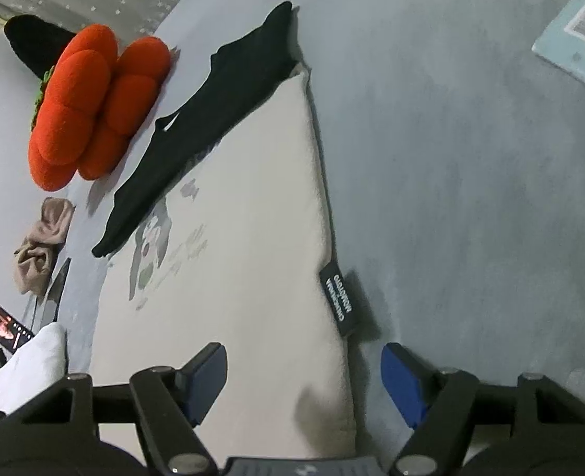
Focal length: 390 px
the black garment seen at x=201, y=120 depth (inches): 15.5
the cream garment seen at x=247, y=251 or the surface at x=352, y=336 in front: surface at x=352, y=336
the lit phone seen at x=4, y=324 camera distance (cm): 62.9
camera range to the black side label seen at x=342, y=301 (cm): 17.3
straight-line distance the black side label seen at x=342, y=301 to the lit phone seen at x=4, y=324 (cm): 78.5
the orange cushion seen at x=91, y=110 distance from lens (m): 0.655
